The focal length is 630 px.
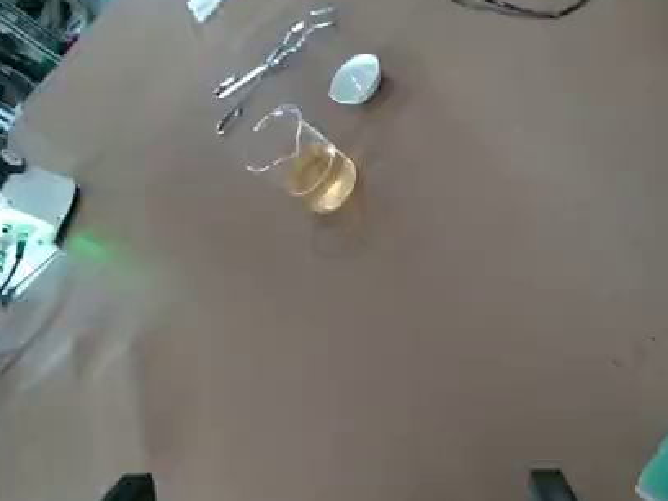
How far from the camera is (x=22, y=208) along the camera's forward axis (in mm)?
1066

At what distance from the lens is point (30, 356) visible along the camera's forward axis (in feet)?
3.24

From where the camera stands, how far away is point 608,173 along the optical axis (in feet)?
1.59

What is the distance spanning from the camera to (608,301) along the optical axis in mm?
439

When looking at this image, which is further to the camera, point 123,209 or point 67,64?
point 67,64

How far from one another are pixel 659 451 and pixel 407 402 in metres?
0.20

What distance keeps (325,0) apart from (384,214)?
0.42 meters

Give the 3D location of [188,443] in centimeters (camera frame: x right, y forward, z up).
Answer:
(-14.9, 66.4, -19.9)

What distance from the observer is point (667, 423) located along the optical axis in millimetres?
379

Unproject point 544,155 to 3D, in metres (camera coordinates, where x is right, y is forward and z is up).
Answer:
(0.182, 0.533, 0.082)

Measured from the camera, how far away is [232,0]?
1110mm

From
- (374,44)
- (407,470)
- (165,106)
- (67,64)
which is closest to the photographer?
(407,470)

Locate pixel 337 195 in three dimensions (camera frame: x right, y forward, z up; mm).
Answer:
(5, 668, 58)

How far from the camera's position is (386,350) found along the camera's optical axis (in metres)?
0.55

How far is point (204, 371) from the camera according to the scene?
0.70 m

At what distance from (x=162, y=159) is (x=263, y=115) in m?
0.22

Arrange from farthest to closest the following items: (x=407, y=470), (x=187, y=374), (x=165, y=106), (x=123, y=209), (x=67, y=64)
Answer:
(x=67, y=64) → (x=165, y=106) → (x=123, y=209) → (x=187, y=374) → (x=407, y=470)

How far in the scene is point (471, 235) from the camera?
0.55 metres

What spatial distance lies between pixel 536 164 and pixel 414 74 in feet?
0.72

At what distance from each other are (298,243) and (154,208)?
13.45 inches

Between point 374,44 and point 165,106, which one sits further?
point 165,106

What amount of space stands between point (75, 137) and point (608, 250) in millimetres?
1127

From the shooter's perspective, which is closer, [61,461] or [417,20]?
[417,20]
